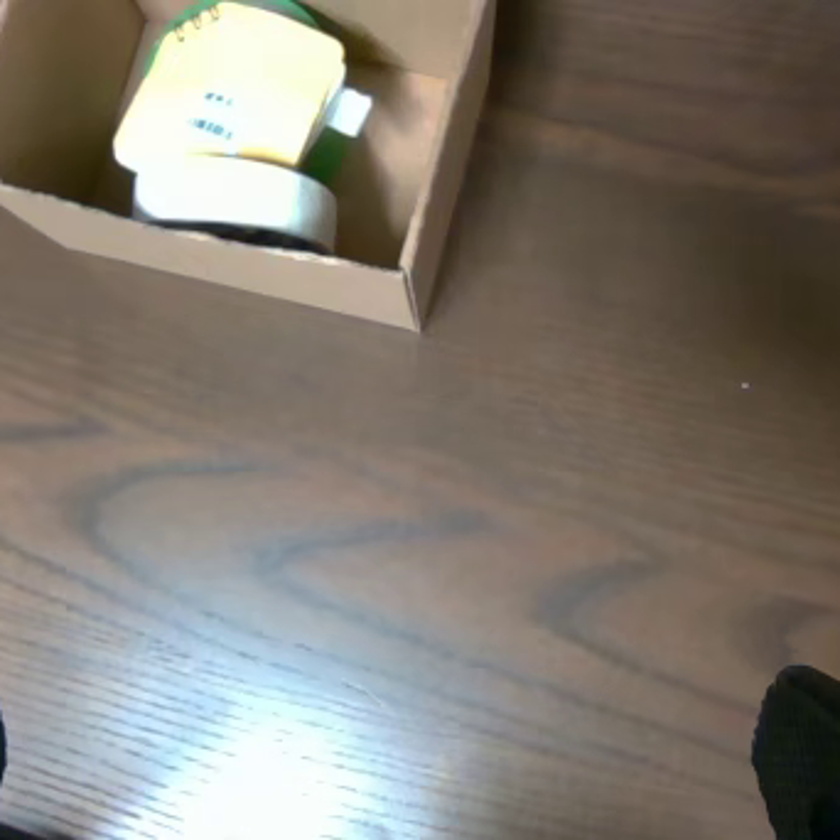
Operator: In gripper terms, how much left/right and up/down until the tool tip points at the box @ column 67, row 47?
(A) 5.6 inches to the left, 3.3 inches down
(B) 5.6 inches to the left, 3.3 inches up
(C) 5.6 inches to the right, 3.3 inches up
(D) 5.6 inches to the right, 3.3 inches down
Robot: (B) 5.6 inches to the left, 3.3 inches up
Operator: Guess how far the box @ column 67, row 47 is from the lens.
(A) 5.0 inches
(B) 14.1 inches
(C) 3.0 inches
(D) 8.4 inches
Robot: (B) 14.1 inches
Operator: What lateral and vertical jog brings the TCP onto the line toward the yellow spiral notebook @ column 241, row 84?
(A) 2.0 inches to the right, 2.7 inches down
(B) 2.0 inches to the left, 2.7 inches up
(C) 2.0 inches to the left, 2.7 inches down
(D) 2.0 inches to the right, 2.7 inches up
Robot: (B) 2.0 inches to the left, 2.7 inches up
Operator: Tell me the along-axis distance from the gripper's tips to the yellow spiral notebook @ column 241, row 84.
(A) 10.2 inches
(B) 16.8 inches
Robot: (A) 10.2 inches
